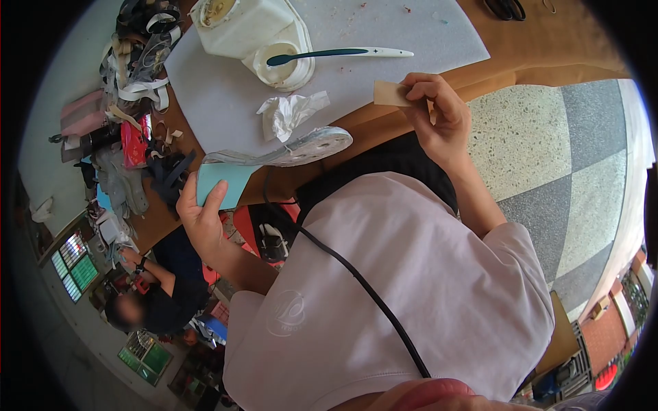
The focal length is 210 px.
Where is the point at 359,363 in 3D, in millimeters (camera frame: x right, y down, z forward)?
(15, 108, 125)

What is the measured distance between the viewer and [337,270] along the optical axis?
188 millimetres

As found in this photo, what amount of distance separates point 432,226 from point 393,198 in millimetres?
51

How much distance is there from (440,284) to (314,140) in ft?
0.49

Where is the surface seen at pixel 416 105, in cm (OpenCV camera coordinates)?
(8.3, -11.6, 19.2)

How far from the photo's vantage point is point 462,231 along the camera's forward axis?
7.59 inches

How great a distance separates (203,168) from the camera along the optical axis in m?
0.18

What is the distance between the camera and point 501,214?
0.28 m

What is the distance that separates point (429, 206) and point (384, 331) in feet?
0.44

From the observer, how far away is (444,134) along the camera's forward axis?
18.4 centimetres

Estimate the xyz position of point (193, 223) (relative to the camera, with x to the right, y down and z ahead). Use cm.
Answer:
(-16.6, 1.1, 20.0)

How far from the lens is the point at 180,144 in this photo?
0.35 meters

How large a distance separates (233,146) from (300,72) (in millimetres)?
167

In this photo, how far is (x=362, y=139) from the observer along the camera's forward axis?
360 mm

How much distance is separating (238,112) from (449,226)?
342 mm

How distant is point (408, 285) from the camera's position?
0.523 feet

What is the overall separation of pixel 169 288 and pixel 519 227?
127.2 cm

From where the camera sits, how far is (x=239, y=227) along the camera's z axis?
73.6 centimetres
